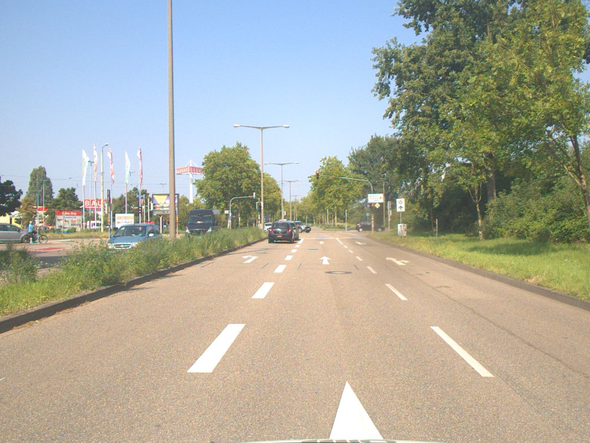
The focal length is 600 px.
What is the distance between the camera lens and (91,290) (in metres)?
11.5

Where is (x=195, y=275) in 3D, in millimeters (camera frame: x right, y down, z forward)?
(-2741, 1426, 16564)

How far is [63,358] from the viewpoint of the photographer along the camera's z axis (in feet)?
21.6

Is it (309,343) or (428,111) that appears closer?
(309,343)

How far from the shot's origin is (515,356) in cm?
694

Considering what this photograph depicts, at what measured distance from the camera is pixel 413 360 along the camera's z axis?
656 cm

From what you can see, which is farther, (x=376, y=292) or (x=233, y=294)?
(x=376, y=292)

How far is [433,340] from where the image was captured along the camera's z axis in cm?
773

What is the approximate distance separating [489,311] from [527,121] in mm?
9472

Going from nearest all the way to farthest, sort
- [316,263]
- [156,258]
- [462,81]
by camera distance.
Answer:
[156,258], [462,81], [316,263]

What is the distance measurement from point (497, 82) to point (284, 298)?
10584 mm

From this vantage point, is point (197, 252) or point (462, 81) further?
point (197, 252)

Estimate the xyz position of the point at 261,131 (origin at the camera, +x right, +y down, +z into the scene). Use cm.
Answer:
(-322, -817, 5728)

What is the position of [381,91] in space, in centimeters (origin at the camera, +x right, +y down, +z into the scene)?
(615, -883, 4224)

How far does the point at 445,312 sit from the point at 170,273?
9135 mm

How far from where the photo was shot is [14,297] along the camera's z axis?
939 cm

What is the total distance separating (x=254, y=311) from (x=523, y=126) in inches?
455

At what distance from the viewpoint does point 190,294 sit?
1232cm

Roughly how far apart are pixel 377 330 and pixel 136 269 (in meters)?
7.81

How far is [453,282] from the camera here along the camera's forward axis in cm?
1505

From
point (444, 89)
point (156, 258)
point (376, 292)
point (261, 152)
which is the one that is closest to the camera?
point (376, 292)

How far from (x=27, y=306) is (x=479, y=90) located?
1505 centimetres

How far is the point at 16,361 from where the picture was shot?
6521mm
